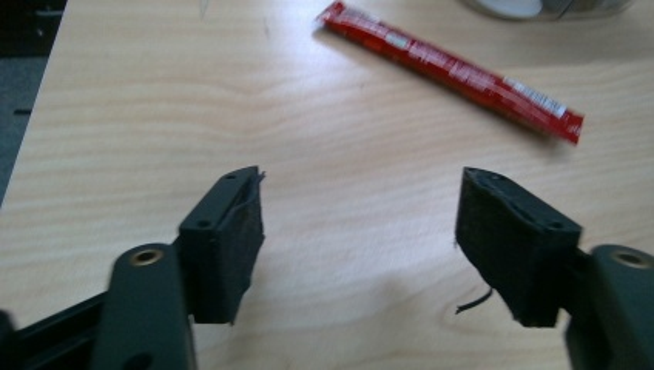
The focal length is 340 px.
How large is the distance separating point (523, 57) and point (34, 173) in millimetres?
266

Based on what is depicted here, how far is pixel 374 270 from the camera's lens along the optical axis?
128mm

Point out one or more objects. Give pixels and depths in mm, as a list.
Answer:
- sachet [451, 70]: 183 mm

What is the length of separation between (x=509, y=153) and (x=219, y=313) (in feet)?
0.52

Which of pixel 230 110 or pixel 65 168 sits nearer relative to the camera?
pixel 65 168

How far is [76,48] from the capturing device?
0.17 meters

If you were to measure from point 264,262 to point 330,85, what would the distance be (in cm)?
10.1

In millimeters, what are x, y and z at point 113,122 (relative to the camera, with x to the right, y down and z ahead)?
(-95, -28, 148)

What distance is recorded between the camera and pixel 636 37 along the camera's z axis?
0.797 feet

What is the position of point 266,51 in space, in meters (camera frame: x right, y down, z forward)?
(-0.034, -0.074, 0.186)

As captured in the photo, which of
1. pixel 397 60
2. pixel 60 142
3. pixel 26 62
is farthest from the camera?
pixel 26 62

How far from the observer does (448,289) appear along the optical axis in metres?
0.13

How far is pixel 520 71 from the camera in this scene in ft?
0.67

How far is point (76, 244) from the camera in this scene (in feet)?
0.39

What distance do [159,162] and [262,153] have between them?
4.3 centimetres

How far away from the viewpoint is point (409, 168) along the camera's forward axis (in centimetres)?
15.5

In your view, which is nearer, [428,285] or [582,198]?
[428,285]

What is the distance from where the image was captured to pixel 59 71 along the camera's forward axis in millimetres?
159
